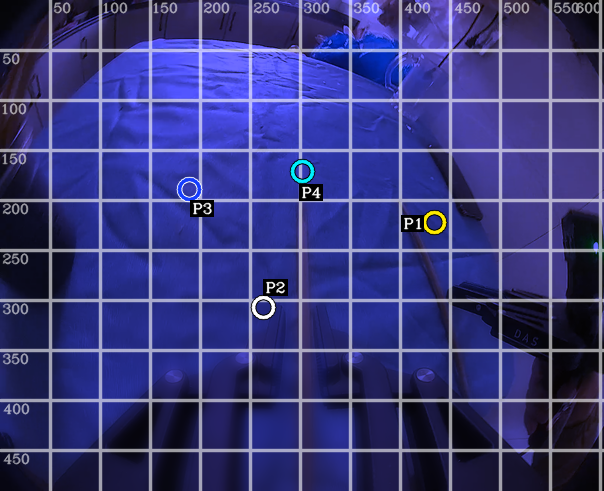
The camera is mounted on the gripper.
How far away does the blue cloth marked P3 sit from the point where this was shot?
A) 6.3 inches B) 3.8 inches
A
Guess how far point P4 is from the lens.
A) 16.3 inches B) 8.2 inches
B
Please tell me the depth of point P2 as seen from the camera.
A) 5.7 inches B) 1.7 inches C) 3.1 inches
A
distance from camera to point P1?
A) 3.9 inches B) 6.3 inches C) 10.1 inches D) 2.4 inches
C
